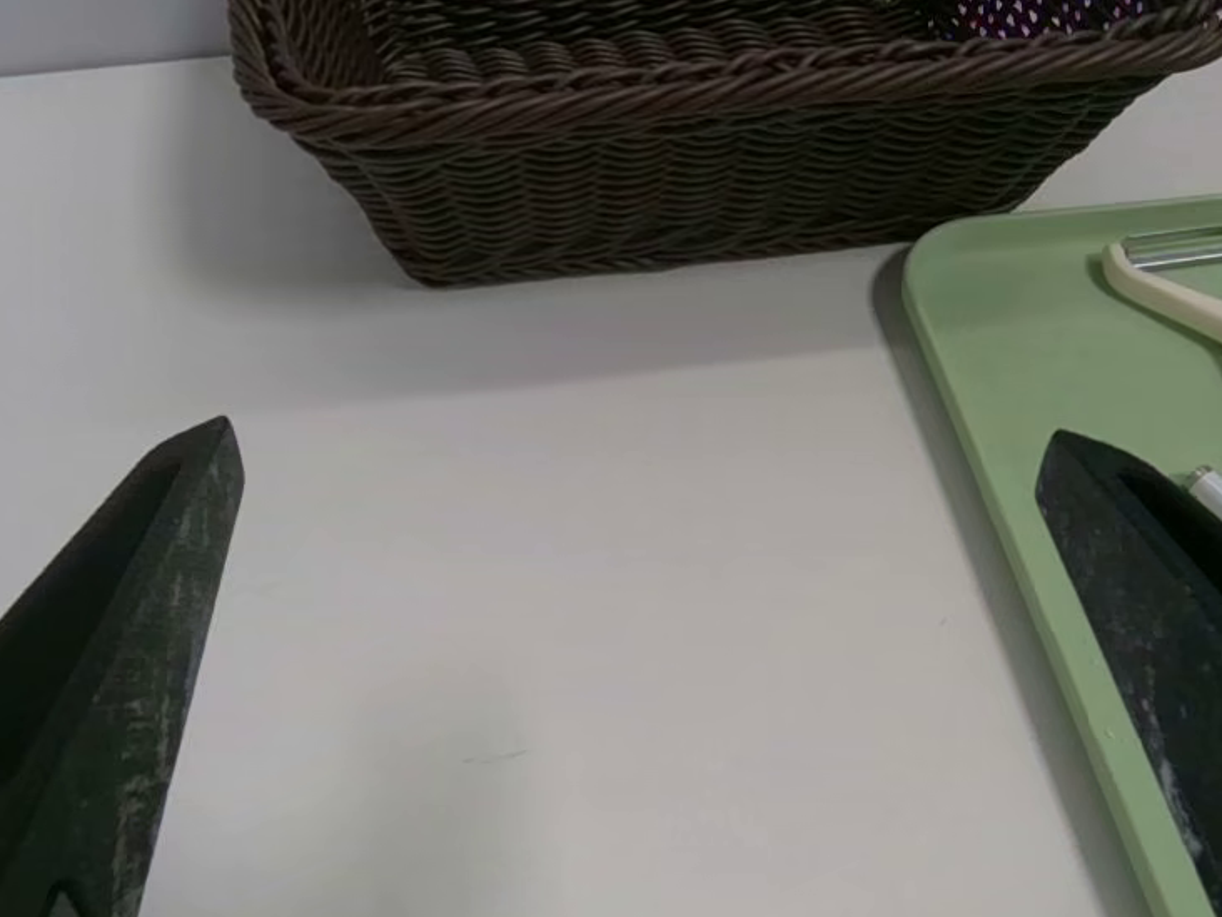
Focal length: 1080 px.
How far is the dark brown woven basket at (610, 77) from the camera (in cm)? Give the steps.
Real size ~ 26.3 cm
Edge pixels: (239, 84), (1152, 84)
Size in pixels = 1152 - 239 = 913 px
Depth = focal length * real size / size in pixels = 1080 * 26.3 / 913 = 31.1 cm
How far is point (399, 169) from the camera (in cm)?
31.2
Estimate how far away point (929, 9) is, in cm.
44.8
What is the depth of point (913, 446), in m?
0.340
